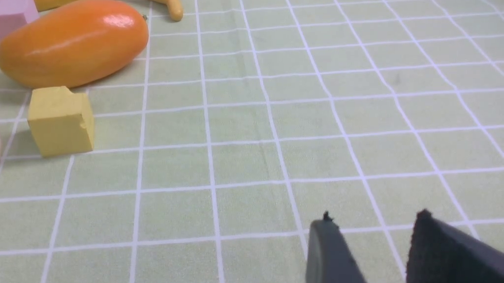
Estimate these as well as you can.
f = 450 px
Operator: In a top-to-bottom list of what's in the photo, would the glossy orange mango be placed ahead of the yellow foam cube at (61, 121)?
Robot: Yes.
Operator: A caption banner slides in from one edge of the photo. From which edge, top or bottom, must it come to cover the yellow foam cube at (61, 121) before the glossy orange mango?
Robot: Bottom.
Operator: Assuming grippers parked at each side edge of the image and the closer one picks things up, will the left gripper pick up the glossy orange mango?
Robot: Yes.
